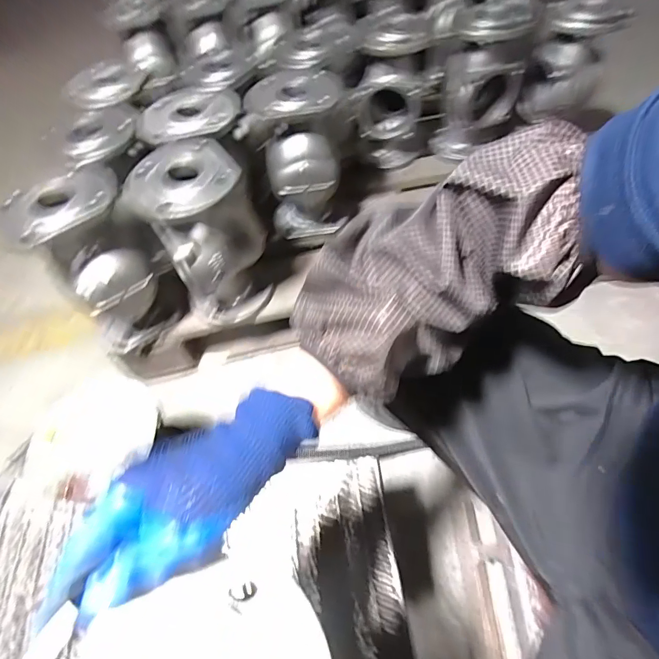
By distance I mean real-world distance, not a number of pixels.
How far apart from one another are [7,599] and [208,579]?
1.398 feet

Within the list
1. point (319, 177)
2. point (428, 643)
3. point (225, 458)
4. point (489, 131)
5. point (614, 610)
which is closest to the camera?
point (225, 458)

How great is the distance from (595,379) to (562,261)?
7.61 inches

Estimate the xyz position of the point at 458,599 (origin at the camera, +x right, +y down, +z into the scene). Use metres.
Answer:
(0.195, 0.406, 0.599)

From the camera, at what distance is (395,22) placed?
2.667 feet

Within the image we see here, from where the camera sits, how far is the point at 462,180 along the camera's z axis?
216 millimetres

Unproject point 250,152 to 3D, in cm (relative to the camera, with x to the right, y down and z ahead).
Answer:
(-15.5, -34.8, 78.2)

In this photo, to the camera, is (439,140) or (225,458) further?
(439,140)

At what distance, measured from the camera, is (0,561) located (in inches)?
19.39

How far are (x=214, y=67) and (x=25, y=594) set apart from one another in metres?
0.83

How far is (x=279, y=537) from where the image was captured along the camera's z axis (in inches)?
19.05

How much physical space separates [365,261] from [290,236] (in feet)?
2.09

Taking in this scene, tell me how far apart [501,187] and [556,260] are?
0.155 ft

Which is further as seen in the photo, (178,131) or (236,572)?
(178,131)

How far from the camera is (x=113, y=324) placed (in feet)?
2.32

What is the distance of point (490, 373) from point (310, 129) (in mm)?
539

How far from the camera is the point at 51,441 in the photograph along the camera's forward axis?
1.777 feet

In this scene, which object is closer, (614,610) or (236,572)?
(236,572)

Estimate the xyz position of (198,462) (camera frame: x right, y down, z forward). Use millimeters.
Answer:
(-74, 75, 225)

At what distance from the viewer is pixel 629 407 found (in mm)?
338

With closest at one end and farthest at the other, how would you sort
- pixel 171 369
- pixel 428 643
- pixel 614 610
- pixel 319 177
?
pixel 614 610, pixel 428 643, pixel 319 177, pixel 171 369

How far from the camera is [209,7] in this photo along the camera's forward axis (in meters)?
0.91

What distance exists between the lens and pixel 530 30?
2.552 ft
